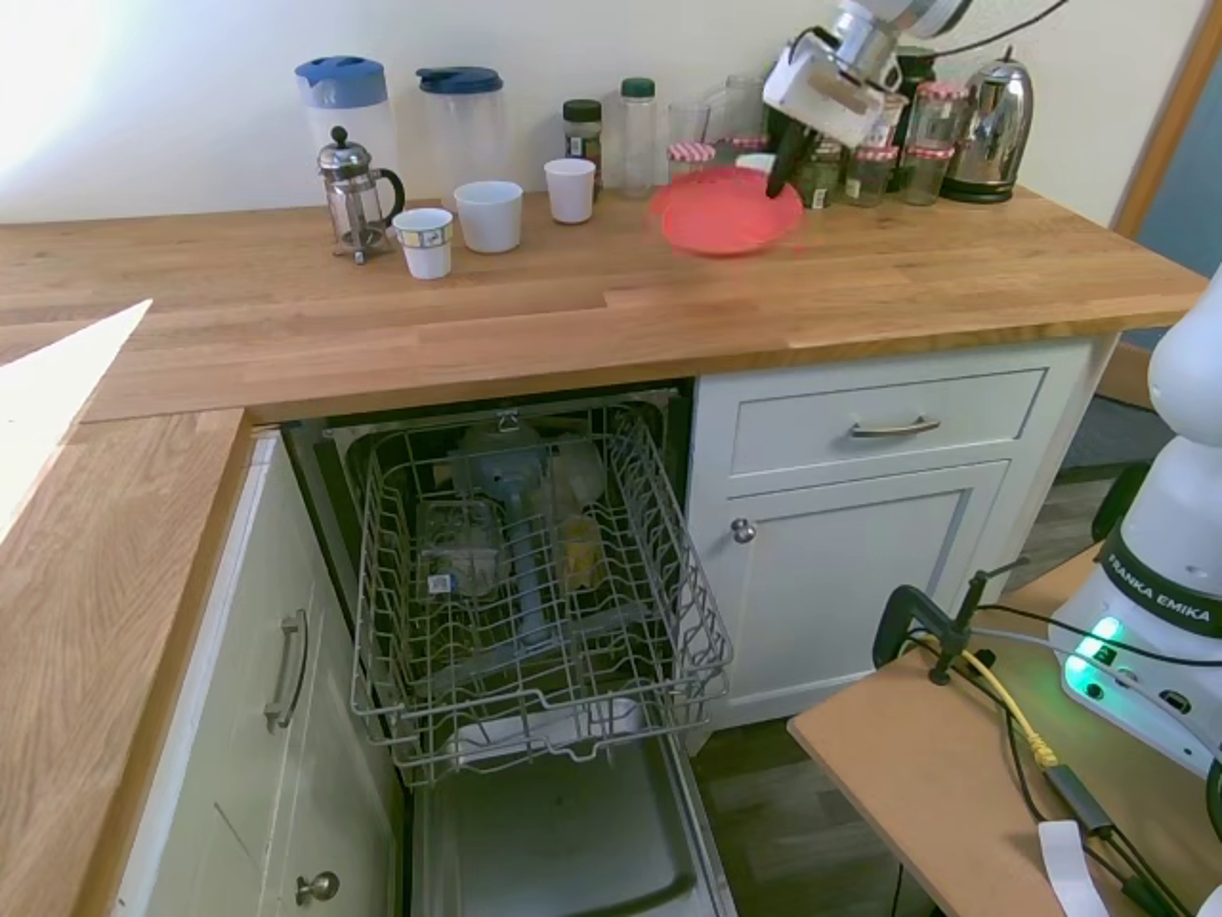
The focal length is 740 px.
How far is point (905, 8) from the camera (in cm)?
77.2
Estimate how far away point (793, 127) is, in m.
0.939
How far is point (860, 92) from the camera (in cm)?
93.2
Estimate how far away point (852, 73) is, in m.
0.890
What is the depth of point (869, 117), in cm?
97.4
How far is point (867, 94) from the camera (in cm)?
93.9
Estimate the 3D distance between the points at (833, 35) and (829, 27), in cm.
1.4
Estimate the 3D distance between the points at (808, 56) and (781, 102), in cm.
5.4
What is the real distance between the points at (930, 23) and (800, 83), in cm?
14.5
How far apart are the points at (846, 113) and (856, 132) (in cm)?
4.3
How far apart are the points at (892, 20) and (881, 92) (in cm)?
15.3
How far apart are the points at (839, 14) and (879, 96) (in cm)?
12.5
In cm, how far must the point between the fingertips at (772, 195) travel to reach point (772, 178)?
2.3
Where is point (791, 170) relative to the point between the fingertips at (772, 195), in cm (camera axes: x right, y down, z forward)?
1.9, -2.3, -2.8
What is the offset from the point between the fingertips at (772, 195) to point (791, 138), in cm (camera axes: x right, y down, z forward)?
1.4, -5.6, -5.0
